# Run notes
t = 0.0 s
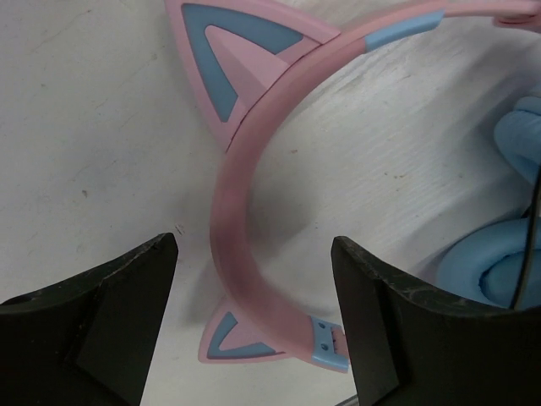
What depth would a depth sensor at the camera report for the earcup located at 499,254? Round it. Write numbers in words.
eighteen centimetres
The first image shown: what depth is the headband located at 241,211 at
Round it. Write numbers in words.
fourteen centimetres
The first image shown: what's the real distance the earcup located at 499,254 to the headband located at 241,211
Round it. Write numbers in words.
fourteen centimetres
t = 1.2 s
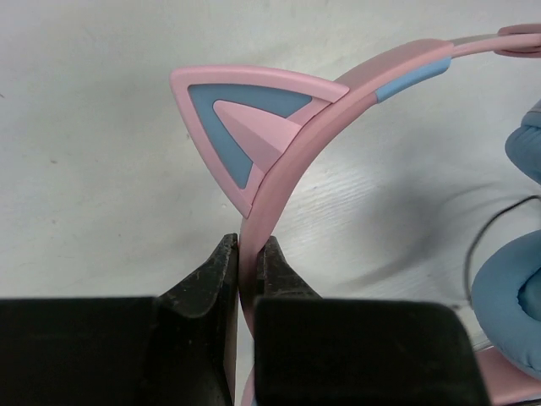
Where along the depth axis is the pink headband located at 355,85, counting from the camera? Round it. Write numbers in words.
ten centimetres
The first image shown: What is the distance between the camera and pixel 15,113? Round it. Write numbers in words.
thirteen centimetres
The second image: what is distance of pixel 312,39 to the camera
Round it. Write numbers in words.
twenty-three centimetres
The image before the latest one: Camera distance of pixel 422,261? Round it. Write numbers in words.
twenty centimetres
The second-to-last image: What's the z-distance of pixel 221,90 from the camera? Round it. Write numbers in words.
eleven centimetres
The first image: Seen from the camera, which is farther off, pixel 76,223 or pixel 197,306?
pixel 197,306
